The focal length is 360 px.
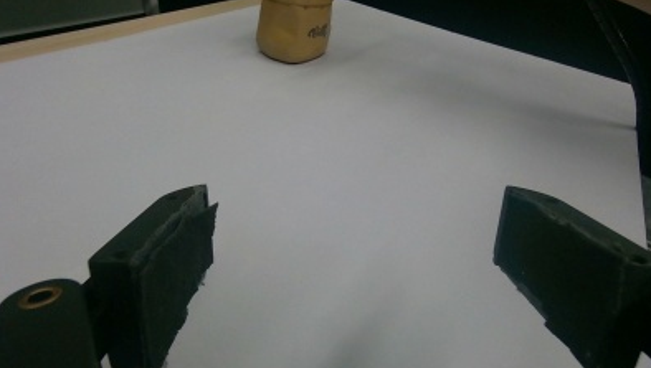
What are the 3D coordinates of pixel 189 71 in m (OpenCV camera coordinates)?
(-0.132, -0.109, 0.343)

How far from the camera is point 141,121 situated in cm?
27.3

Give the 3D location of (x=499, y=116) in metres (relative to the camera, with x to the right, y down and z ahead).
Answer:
(0.176, -0.068, 0.362)

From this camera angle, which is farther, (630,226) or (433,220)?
(630,226)

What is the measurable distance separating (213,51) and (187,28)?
2.75 inches

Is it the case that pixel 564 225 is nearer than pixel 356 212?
Yes

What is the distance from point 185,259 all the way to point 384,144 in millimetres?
235

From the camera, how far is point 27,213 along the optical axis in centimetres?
19.6

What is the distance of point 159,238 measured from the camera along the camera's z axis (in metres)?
0.071

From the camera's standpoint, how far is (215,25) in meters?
0.438

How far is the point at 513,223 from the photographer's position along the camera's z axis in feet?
0.290

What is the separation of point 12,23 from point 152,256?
1796 mm

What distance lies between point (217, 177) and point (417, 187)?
0.140 meters

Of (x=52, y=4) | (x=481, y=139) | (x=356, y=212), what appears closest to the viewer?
(x=356, y=212)

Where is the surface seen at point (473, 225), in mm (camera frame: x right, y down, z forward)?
(99, 28, 240)

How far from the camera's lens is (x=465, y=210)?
250mm

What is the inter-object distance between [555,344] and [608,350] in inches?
5.64

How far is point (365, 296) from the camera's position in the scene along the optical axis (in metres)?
0.188

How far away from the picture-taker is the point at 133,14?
165.5 centimetres

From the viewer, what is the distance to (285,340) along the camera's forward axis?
16.5 cm

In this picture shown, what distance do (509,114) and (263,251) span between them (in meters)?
0.299

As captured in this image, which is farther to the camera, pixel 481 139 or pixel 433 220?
pixel 481 139

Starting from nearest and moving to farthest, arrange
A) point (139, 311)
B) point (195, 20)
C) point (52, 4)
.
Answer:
1. point (139, 311)
2. point (195, 20)
3. point (52, 4)
